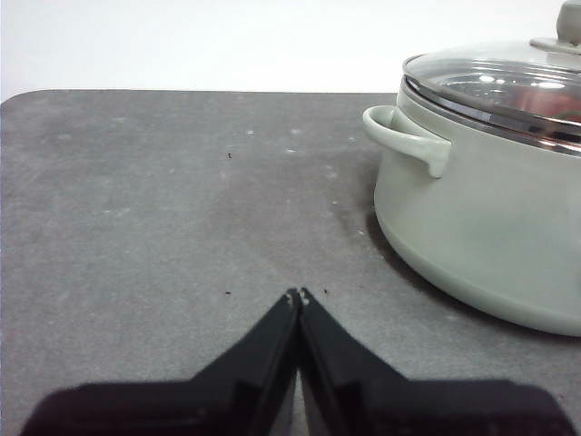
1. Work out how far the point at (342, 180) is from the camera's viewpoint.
About 47.1 centimeters from the camera.
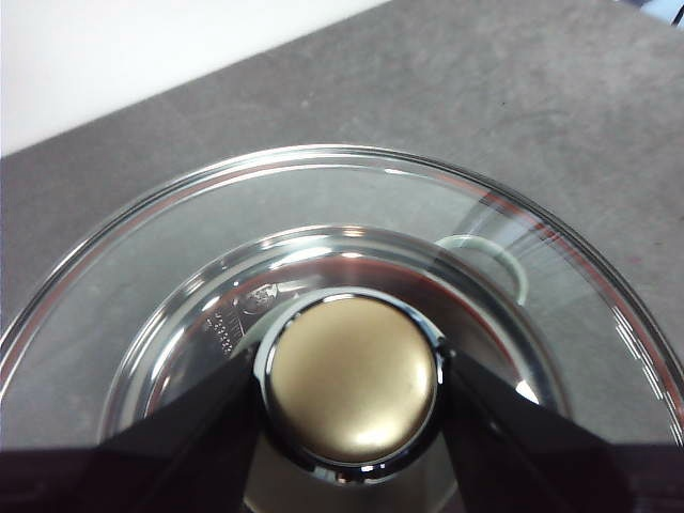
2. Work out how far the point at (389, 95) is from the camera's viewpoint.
About 65.0 centimeters from the camera.
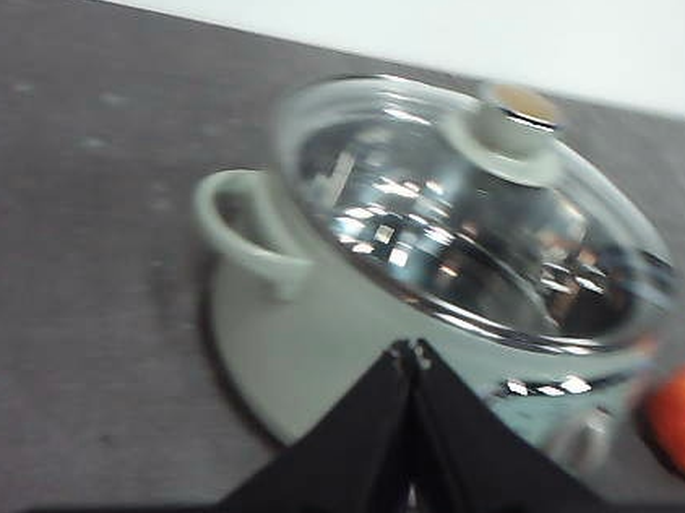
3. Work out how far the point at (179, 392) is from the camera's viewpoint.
About 41.2 centimeters from the camera.
